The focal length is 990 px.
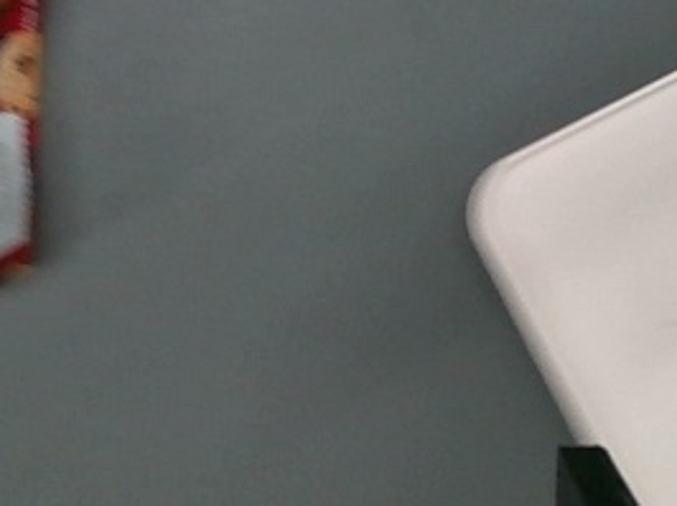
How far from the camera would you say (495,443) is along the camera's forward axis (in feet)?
1.85

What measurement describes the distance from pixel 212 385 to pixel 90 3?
22.2cm

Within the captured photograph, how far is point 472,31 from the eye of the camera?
20.29 inches

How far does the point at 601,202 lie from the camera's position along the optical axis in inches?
20.53

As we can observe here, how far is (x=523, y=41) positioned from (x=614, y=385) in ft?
0.62

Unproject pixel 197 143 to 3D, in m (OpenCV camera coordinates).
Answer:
(-0.077, -0.060, 0.536)

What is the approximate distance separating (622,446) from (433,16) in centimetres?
25.2

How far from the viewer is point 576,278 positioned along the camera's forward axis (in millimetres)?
531

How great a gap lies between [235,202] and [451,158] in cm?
12.0

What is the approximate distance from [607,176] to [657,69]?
62 mm

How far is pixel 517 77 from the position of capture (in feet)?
1.70

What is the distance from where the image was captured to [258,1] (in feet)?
1.70

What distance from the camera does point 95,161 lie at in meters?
0.54

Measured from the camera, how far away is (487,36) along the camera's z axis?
516 mm

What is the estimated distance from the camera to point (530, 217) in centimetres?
52.8

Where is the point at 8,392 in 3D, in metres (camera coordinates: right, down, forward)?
(-0.188, 0.079, 0.574)

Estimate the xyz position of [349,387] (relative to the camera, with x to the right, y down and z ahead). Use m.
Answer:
(0.006, 0.074, 0.562)

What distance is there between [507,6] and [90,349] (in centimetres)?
29.9
